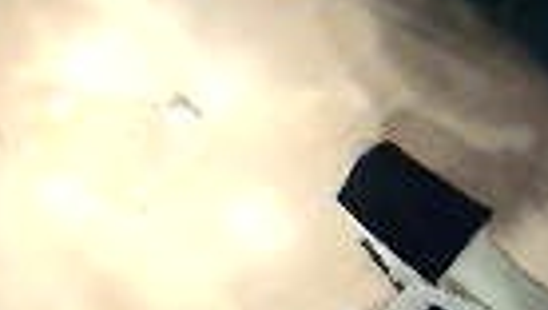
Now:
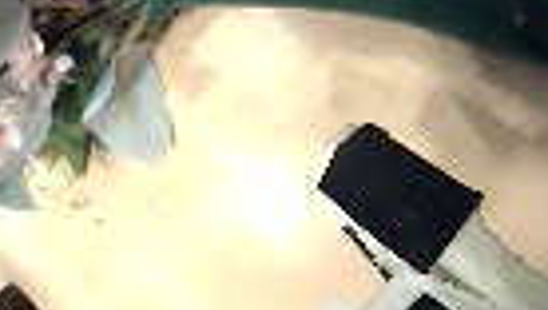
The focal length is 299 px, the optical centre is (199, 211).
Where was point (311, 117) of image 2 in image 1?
out of view
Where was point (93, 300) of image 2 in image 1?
out of view
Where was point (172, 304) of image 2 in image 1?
out of view
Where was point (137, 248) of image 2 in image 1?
out of view
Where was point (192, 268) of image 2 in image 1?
out of view
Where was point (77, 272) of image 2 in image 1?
out of view
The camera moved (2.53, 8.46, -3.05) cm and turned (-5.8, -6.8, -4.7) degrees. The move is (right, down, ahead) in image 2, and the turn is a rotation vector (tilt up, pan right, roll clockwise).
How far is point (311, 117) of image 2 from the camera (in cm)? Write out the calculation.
Same point in image 1: out of view, so can't triangulate
Depth ≈ 13.9 cm
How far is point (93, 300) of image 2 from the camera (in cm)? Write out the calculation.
Same point in image 1: out of view, so can't triangulate
Depth ≈ 38.2 cm
